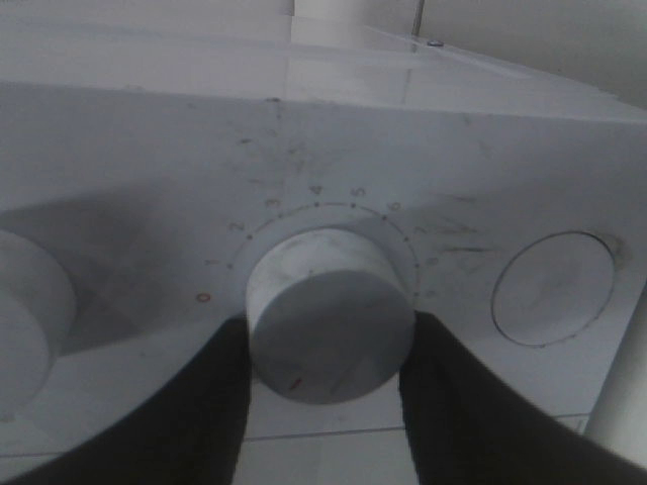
What is the distance between the camera and the timer knob at (329, 298), in meters? Answer: Around 0.10 m.
Tell me if the surface at (576, 273) is beyond 0.3 m from the camera. True or false? Answer: False
Could you tell me how far apart the surface at (454, 289) and the timer knob at (329, 298) really are, in meters? Answer: It comes to 0.04 m.
How far does the camera sit from the surface at (53, 283), in meters? Answer: 0.10 m or so.
Find the distance between the surface at (254, 93) and the camera. Measure in meters. Answer: Close to 0.10 m.
Determine the distance from the surface at (254, 93) to the surface at (638, 447). Measure in meters. Answer: Roughly 0.16 m in a straight line.
For my depth test, please say which of the surface at (638, 447) and the surface at (299, 253) is the farther object. Answer: The surface at (638, 447) is more distant.
